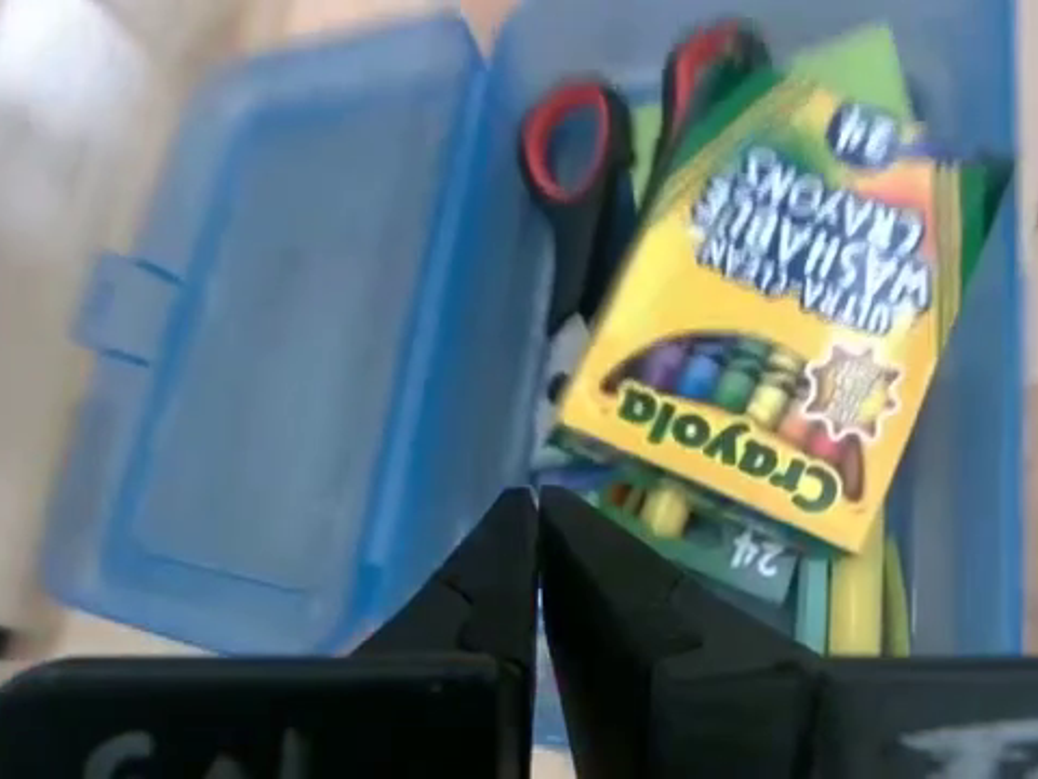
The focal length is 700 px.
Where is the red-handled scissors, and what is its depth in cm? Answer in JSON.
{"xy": [587, 217], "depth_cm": 21.1}
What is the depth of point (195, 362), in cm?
27.3
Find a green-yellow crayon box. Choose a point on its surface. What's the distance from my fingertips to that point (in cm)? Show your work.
Where the fingertips would meet: at (532, 518), depth: about 11.0 cm
Green-yellow crayon box: at (751, 379), depth: about 14.7 cm
Forward = object depth - fingertip depth = 14.7 - 11.0 = 3.7 cm
Right of the fingertips: about 5.0 cm
Down from the fingertips: about -2.2 cm
Straight-line distance = sqrt(forward^2 + right^2 + down^2) = sqrt(3.7^2 + 5.0^2 + (-2.2)^2) = 6.6 cm
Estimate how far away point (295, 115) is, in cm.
29.5
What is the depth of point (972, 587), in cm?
16.6
